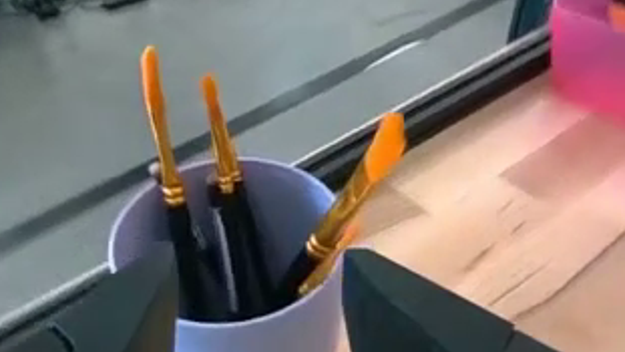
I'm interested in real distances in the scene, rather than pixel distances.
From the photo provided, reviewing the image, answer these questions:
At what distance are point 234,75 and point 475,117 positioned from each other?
1.732m

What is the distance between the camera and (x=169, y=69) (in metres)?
2.193

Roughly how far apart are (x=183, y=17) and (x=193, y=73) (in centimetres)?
43.5

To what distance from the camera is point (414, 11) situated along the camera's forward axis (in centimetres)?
243.2

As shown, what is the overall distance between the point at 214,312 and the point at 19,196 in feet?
5.455

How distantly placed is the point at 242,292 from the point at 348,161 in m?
0.202

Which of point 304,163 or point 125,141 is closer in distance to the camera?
point 304,163

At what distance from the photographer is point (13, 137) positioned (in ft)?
6.284

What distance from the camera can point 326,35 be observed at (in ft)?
7.607

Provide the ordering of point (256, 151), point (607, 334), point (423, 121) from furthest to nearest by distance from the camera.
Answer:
point (256, 151) → point (423, 121) → point (607, 334)

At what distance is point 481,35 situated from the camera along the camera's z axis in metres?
2.277

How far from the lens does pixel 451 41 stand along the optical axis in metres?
2.251

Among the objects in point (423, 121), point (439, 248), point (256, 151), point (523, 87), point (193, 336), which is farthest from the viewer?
point (256, 151)

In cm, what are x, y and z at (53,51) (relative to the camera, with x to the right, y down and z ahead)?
(-97.4, -46.9, 231.6)

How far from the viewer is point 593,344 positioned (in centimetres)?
33.1

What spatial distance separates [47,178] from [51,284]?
0.410 m

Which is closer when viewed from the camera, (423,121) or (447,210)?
(447,210)

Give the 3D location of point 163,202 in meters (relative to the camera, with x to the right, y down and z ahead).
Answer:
(-0.053, 0.009, 0.226)

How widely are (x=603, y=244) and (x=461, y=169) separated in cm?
9.0

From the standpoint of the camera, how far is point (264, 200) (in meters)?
0.240

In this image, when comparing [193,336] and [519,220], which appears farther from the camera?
[519,220]

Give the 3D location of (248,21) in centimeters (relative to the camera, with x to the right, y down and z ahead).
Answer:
(-24.8, -58.1, 242.7)

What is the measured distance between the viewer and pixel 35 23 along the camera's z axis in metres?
2.513
